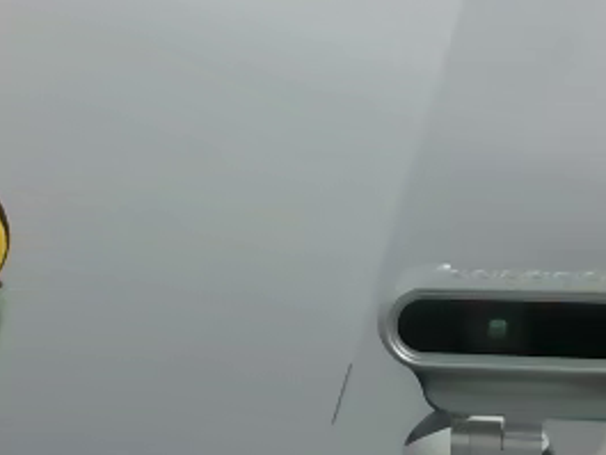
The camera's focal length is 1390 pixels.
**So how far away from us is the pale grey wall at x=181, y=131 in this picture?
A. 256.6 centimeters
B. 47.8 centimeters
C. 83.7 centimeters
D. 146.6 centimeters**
C.

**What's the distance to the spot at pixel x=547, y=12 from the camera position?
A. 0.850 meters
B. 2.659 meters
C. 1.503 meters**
A.

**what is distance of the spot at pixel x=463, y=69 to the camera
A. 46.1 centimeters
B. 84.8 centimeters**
B.

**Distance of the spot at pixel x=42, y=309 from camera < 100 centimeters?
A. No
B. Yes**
B.

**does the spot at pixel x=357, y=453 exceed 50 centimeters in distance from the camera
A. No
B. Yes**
B.

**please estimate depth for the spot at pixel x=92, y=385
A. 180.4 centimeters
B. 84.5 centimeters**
B.

